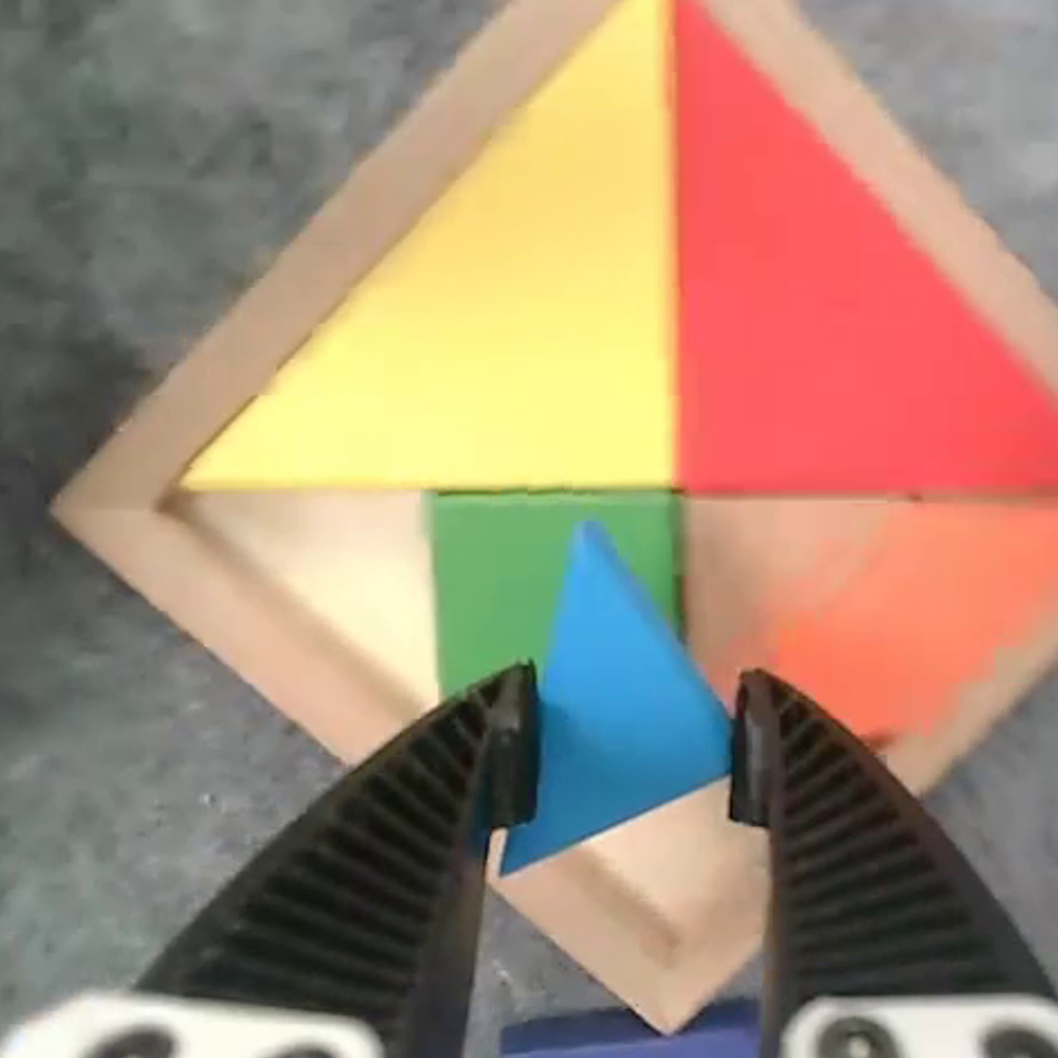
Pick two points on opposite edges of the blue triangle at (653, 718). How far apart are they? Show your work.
True span ≈ 2.3 cm
Opposite edges: (540, 696), (728, 734)
Span in pixels = sqrt((728 - 540)^2 + (734 - 696)^2) = 192 px
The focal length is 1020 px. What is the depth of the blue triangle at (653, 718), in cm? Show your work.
Distance = focal length * true span / span in pixels = 1020 * 2.3 / 192 = 12.2 cm
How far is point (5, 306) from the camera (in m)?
0.14
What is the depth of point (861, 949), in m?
0.08
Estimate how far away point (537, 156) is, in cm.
13.9
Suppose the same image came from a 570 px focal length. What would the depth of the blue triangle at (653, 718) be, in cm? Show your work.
Distance = focal length * true span / span in pixels = 570 * 2.3 / 192 = 6.8 cm
